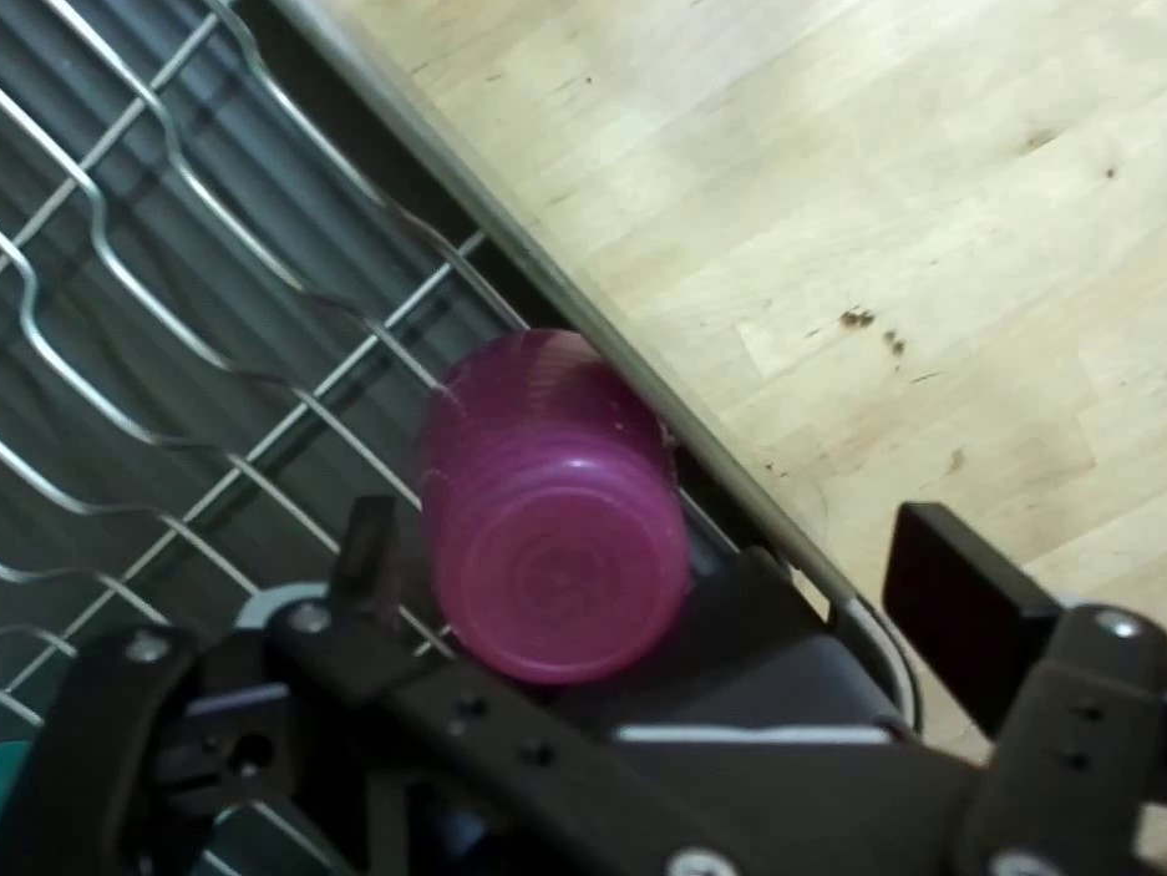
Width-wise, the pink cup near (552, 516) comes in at 2.2 inches.
